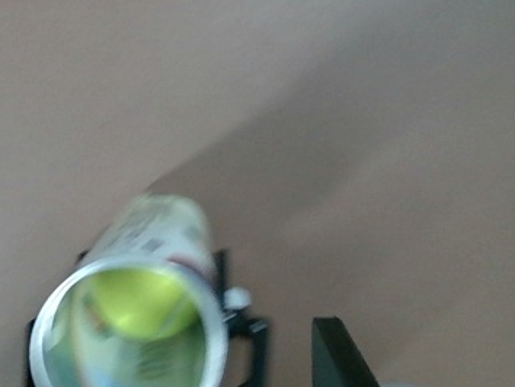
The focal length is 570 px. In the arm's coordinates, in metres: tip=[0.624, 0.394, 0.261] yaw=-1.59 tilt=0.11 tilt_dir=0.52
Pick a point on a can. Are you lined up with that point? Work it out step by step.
Can: pixel (128, 344)
Going straight down, the gripper lands at: (166, 269)
Error right in the picture ≈ -0.021 m
Error up in the picture ≈ -0.043 m
Picture right, in the arm's axes = (cos(yaw), sin(yaw)) = (cos(-1.59), sin(-1.59)) = (-0.019, -1.000)
Picture up, in the arm's axes = (-sin(yaw), cos(yaw)) = (1.000, -0.019)
Move = error right × picture right + error up × picture up = -0.021 × (-0.019, -1.000) + (-0.043) × (1.000, -0.019) = (-0.043, 0.022) m
Target = tip + move = (0.624, 0.394) + (-0.043, 0.022) = (0.581, 0.416) m
Distance to move = √((-0.043)² + 0.022²) = 0.048 m
Lined up (within 0.02 m)? 0.048 ≥ 0.02, so no
